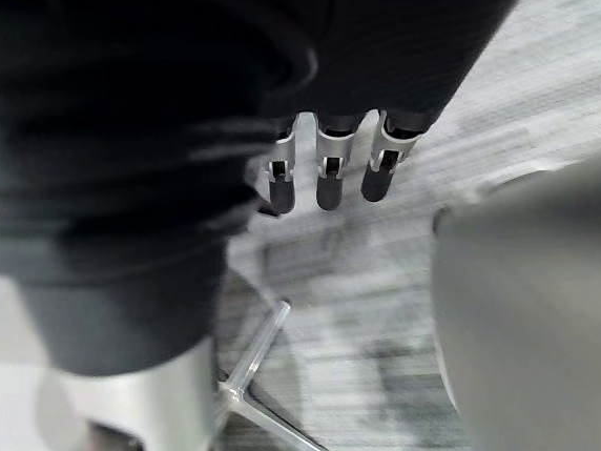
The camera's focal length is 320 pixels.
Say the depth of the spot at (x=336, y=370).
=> approximately 0.627 m
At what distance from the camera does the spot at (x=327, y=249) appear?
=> approximately 0.621 m
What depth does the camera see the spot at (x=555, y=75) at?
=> approximately 0.473 m
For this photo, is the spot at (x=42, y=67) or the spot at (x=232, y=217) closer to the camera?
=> the spot at (x=42, y=67)
